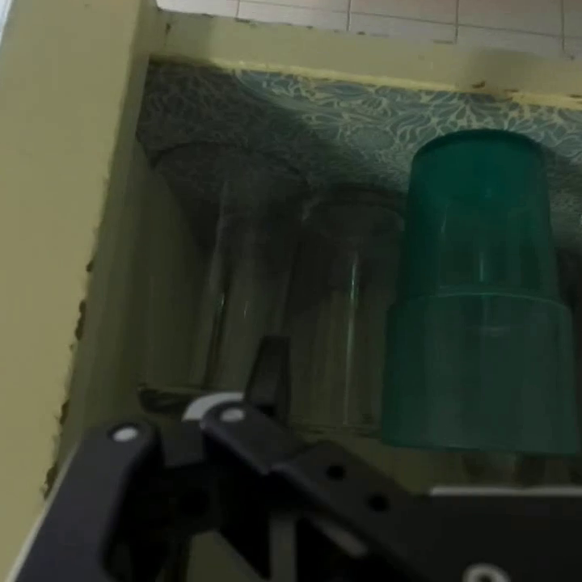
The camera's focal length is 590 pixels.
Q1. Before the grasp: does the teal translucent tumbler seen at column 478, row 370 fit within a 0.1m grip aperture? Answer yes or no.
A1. yes

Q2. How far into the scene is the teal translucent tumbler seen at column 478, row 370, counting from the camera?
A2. 0.230m

